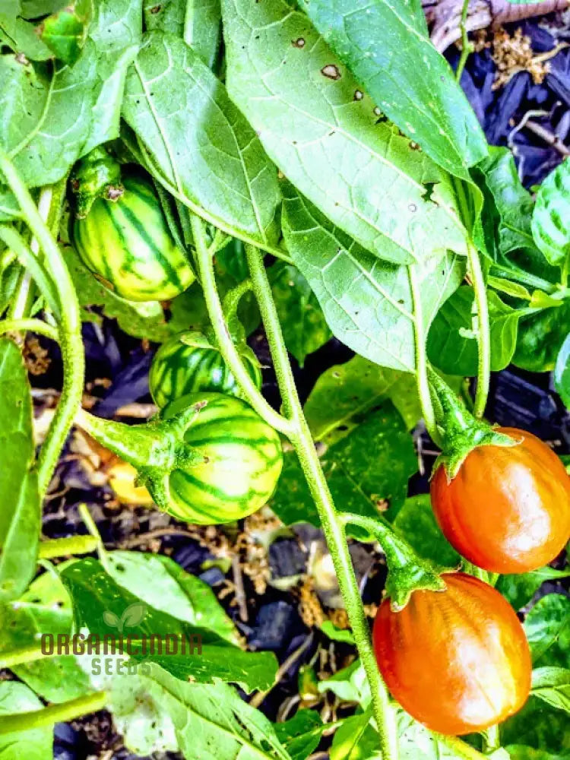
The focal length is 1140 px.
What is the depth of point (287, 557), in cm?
58.3
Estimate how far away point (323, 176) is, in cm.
39.8
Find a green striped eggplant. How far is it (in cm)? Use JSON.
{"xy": [223, 461], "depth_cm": 43.3}
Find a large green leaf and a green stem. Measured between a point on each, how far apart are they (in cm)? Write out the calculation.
Large green leaf: pixel (153, 621), depth ≈ 50.0 cm
Green stem: pixel (225, 333), depth ≈ 42.3 cm
Difference in the image plane ≈ 12.8 cm
Depth difference = 50.0 - 42.3 = 7.7 cm
Total distance = √(difference in the image plane² + depth difference²) = √(12.8² + 7.7²) = 14.9 cm
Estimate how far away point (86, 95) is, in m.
0.39
